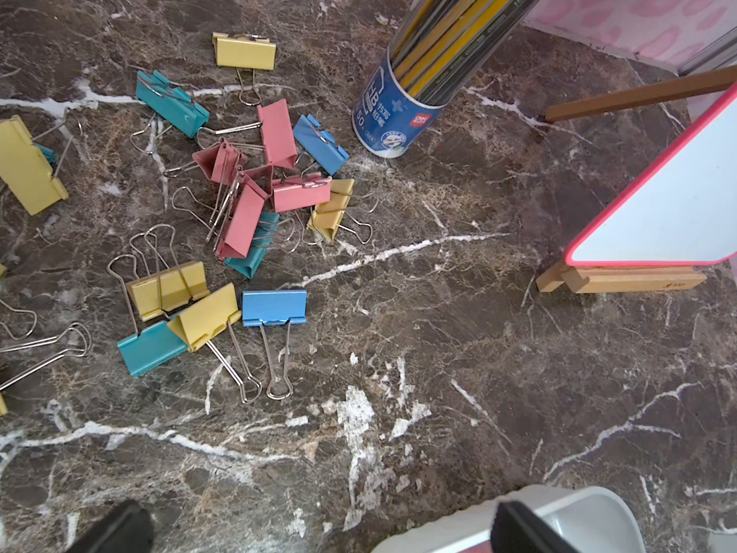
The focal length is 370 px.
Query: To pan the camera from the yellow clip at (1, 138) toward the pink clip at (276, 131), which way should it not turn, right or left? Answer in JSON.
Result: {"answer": "left"}
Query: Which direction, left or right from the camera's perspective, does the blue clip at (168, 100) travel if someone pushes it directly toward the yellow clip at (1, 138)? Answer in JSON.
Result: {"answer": "left"}
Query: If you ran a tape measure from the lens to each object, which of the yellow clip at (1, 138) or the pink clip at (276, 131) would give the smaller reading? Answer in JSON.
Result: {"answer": "the yellow clip"}
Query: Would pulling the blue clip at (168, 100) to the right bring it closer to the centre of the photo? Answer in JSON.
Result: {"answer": "yes"}
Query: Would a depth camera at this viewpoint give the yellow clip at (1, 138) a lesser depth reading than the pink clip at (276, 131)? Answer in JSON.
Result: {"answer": "yes"}
